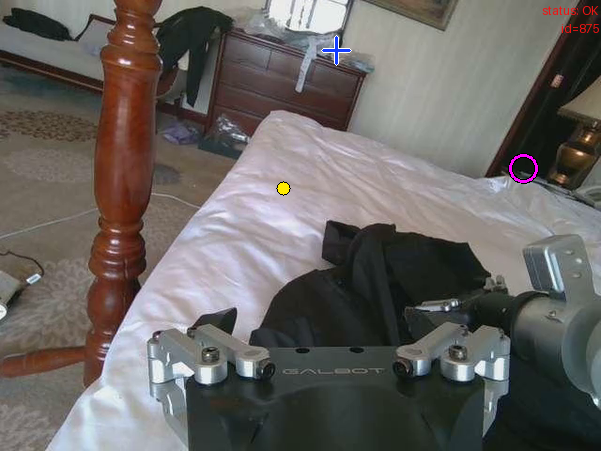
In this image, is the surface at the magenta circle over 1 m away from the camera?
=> Yes
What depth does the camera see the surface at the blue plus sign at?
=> 3.12 m
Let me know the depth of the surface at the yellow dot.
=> 0.82 m
